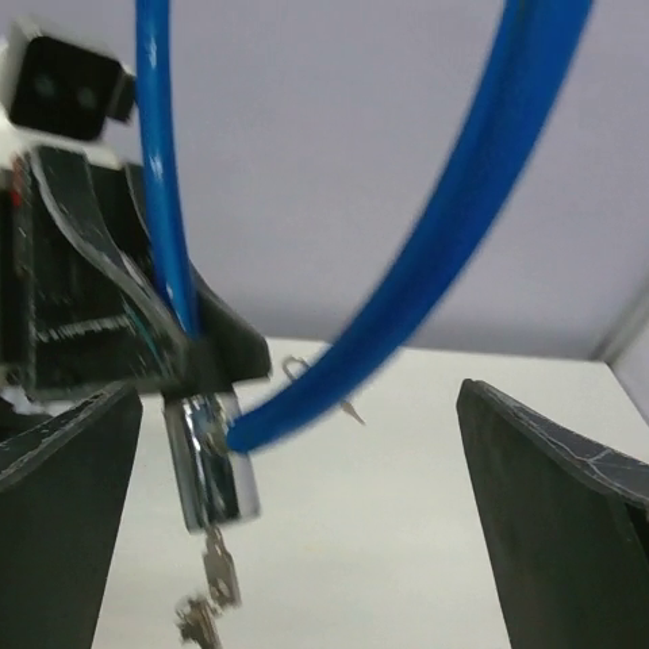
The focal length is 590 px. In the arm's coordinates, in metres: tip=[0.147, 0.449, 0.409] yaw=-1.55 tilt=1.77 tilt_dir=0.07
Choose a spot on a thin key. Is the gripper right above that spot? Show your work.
Thin key: at (218, 560)
Spot straight below the gripper: (266, 498)
Offset right in the picture ≈ -0.011 m
Offset up in the picture ≈ -0.012 m
Picture right, in the arm's axes = (cos(yaw), sin(yaw)) = (cos(-1.55), sin(-1.55)) = (0.021, -1.000)
Picture up, in the arm's axes = (-sin(yaw), cos(yaw)) = (1.000, 0.021)
Move = offset right × picture right + offset up × picture up = -0.011 × (0.021, -1.000) + (-0.012) × (1.000, 0.021) = (-0.012, 0.011) m
New position = tip + move = (0.147, 0.449) + (-0.012, 0.011) = (0.135, 0.460) m
Length of the move = √((-0.012)² + 0.011²) = 0.016 m
Lined up (within 0.02 m)? 0.016 < 0.02, so yes
